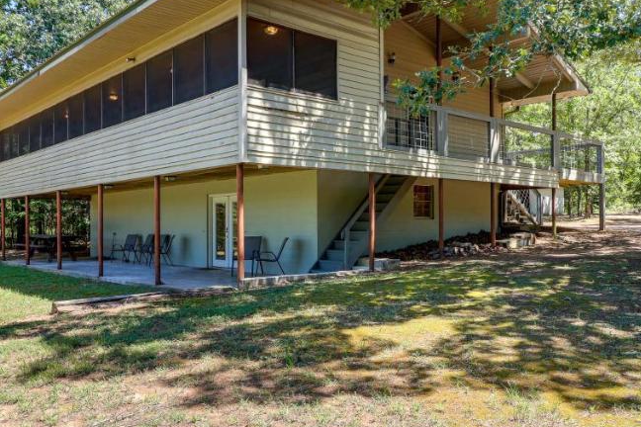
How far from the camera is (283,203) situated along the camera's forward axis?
12.2 metres

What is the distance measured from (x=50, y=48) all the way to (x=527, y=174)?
2120 centimetres

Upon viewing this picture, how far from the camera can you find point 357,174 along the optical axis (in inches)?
479

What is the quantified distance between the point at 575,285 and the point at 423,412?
533 cm

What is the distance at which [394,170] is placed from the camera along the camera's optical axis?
35.7 ft

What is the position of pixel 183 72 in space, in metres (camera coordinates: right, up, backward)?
(-2.59, 2.70, -10.54)

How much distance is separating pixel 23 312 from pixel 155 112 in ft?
16.1

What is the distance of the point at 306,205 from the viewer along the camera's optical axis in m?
11.7

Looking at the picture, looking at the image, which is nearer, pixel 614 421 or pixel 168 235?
pixel 614 421

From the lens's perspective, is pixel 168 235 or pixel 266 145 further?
pixel 168 235

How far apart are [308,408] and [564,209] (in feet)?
113

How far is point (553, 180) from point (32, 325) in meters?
13.0

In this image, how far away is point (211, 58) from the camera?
976 cm

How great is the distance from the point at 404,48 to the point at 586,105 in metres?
22.6

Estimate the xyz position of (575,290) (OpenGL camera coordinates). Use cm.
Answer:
(376, -113, -733)

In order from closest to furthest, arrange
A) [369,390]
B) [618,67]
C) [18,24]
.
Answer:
[369,390] < [18,24] < [618,67]

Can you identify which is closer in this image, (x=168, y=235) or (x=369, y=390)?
(x=369, y=390)

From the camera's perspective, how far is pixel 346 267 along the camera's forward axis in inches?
440

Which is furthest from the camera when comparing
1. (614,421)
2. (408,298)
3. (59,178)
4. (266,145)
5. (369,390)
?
(59,178)

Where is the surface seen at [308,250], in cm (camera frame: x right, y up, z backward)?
(-22, -84, -1156)

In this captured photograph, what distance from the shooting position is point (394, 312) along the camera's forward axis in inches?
256

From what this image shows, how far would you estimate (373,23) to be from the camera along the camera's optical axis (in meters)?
10.8

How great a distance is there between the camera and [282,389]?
408 centimetres
